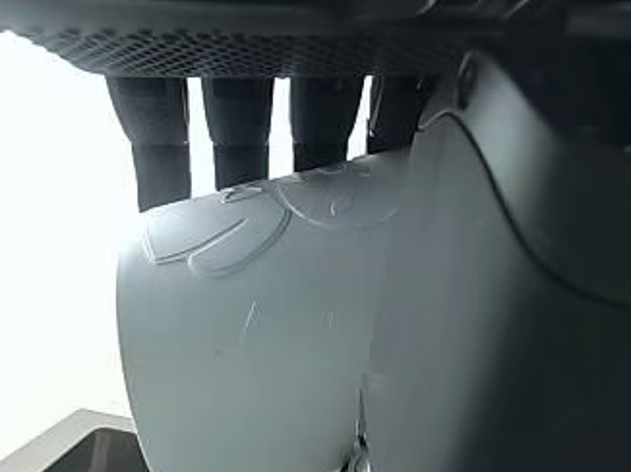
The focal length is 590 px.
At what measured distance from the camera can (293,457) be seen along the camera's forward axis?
0.11m

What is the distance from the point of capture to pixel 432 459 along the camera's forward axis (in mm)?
79

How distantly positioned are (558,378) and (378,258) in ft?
0.13

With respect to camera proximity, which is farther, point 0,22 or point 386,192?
point 386,192

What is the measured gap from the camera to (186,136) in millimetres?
124

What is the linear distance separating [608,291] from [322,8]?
43 millimetres

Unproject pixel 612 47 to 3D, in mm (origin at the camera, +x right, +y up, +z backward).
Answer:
(29, 19, -58)

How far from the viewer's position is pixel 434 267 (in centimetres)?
7.8

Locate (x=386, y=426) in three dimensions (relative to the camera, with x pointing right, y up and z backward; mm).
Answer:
(10, -28, -91)

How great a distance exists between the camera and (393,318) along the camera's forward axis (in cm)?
8.9

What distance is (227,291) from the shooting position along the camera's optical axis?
10.8 centimetres

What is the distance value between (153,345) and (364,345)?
38 mm

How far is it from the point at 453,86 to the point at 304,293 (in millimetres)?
52

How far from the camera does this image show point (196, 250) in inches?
4.33

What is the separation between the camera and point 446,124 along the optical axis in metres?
0.07

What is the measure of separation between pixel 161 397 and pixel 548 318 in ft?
0.23

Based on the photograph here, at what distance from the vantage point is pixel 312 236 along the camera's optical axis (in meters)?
0.11

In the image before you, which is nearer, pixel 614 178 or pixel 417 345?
pixel 614 178

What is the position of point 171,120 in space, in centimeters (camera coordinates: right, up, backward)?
(-3.0, 2.4, -11.8)

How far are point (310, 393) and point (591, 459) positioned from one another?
0.05 m
